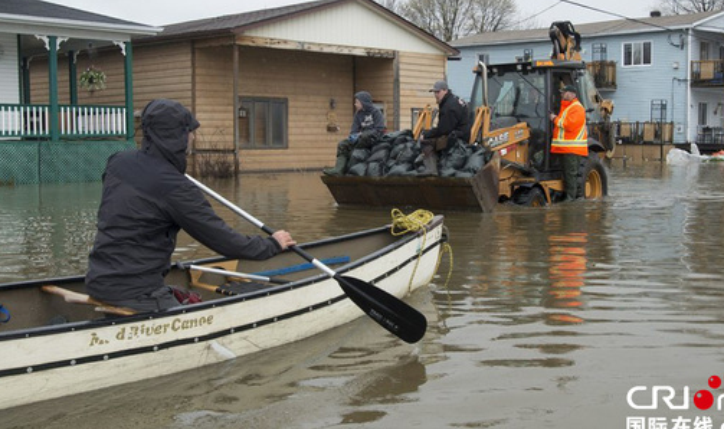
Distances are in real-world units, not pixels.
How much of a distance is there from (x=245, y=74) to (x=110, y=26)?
19.5 ft

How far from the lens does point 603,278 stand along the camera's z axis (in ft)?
28.5

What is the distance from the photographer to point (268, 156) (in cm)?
2809

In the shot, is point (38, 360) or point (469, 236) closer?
point (38, 360)

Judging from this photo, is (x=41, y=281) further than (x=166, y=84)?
No

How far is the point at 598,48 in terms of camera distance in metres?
44.6

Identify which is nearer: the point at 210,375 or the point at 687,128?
the point at 210,375

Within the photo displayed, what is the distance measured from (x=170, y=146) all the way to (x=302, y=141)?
23922 mm

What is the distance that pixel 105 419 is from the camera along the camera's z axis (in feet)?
16.3

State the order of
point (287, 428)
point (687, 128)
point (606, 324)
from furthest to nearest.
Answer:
point (687, 128), point (606, 324), point (287, 428)

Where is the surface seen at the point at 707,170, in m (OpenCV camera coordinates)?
(11.07, -1.41, 29.41)

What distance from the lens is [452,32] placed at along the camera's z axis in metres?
67.1

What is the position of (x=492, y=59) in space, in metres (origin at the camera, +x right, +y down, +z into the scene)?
(6.74, -7.97, 47.40)

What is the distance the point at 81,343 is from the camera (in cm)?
508

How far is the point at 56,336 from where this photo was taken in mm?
4940

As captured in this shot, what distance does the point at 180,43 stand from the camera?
25601mm

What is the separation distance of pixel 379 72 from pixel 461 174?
17123 millimetres

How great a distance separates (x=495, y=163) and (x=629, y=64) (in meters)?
32.3

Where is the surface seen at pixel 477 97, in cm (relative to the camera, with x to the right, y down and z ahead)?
(193, -197, 1548)

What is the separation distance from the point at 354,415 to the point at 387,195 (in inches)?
382

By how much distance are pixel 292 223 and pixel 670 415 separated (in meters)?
8.90

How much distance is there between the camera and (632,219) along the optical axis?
1365cm

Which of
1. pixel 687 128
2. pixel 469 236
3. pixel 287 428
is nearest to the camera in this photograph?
pixel 287 428
